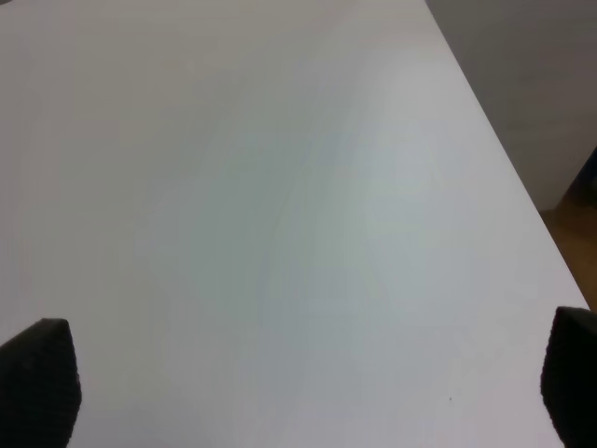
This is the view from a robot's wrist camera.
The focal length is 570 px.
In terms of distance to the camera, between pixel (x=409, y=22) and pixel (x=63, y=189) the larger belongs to pixel (x=409, y=22).
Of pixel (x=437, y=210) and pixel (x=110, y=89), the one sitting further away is pixel (x=110, y=89).
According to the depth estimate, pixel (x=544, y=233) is 0.382 m from the camera.
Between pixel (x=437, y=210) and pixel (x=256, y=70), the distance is 0.202 m.
